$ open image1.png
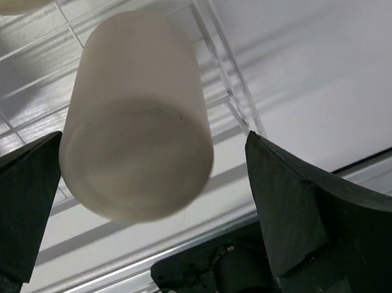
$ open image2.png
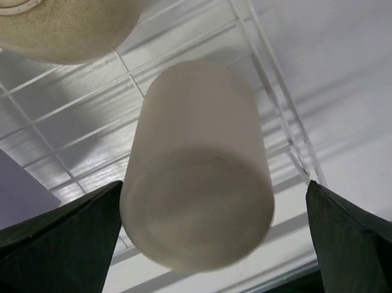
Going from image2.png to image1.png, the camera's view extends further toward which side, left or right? Right.
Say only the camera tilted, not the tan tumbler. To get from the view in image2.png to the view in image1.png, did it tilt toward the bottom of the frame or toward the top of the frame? Toward the bottom of the frame.
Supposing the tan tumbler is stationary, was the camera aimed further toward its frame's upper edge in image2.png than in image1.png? Yes.
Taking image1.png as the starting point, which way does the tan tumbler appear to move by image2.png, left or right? Right.
